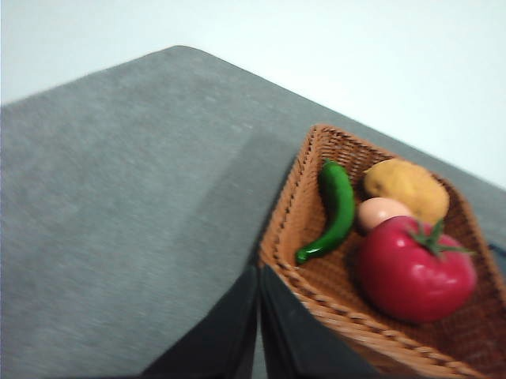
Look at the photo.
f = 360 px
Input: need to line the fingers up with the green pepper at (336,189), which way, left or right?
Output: Should be right.
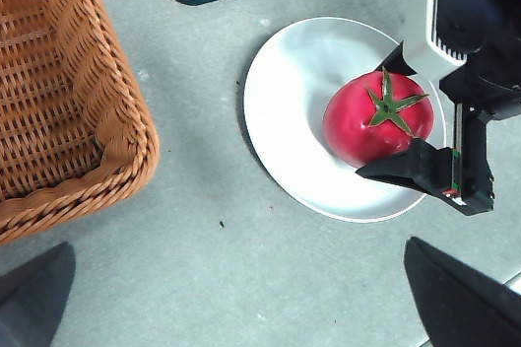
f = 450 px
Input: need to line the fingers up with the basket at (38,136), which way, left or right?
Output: Should be left.
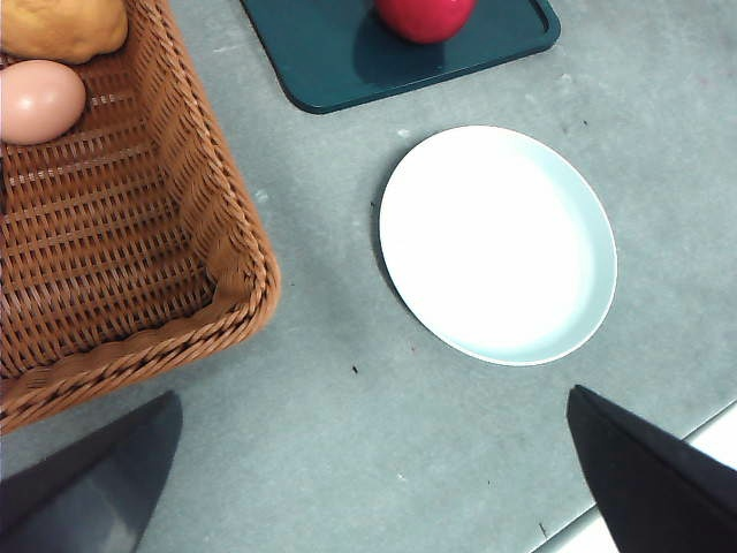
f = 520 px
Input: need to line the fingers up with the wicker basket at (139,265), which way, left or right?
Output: Should be left.
